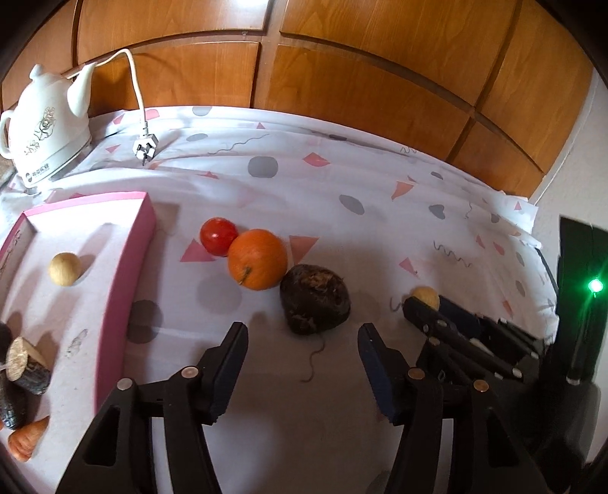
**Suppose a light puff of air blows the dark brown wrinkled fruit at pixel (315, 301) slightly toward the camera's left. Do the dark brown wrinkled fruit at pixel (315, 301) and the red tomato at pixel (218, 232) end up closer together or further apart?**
closer together

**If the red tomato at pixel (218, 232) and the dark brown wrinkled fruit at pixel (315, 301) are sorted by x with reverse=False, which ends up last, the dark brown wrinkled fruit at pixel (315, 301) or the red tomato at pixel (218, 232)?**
the dark brown wrinkled fruit

